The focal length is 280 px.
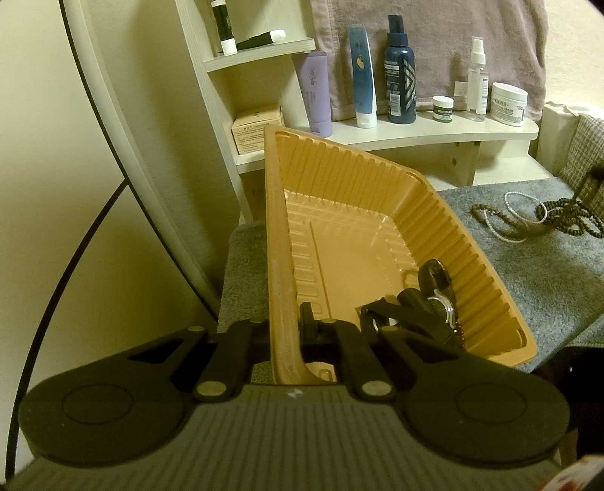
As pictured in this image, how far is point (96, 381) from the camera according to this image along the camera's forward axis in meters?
0.05

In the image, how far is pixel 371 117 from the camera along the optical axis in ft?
1.06

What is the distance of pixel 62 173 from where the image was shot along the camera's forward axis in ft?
0.73

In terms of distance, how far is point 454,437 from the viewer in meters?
0.04

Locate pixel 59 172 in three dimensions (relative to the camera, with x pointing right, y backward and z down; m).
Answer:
(-0.259, -0.219, -0.074)

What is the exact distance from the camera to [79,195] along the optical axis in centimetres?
25.3

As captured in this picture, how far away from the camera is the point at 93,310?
0.25m

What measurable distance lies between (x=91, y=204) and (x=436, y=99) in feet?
1.54

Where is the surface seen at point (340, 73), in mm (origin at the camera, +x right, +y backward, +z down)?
(59, -317, -217)

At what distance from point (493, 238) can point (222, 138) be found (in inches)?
13.59

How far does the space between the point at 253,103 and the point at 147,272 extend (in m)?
0.29

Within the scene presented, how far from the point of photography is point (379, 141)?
12.23 inches

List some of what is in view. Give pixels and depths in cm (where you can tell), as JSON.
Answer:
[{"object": "pearl strand", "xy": [516, 212]}, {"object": "cream shelf", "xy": [434, 132], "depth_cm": 30.8}, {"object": "pinkish towel", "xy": [434, 45], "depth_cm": 28.5}, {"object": "grey mat", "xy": [529, 272], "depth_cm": 23.6}, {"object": "black cable", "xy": [80, 249]}, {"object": "orange plastic tray", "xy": [340, 181], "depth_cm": 29.8}]

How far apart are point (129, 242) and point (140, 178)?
3.79 inches

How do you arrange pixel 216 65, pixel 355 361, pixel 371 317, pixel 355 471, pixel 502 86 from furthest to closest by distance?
pixel 502 86
pixel 216 65
pixel 371 317
pixel 355 361
pixel 355 471

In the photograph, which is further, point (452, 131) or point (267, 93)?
point (267, 93)

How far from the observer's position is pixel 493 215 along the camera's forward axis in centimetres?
31.1

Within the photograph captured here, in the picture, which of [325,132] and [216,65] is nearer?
[216,65]
